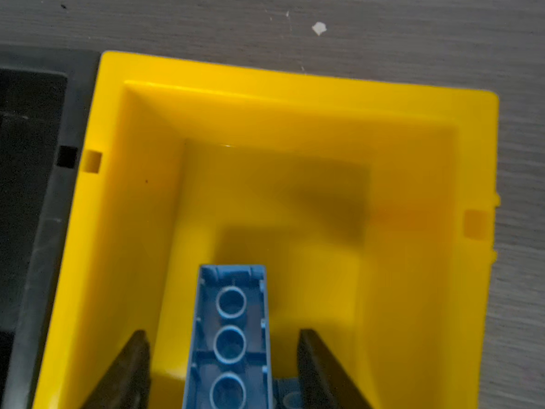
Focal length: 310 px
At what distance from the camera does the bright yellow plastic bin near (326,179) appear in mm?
164 millimeters.
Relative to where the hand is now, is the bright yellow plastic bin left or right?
Right.
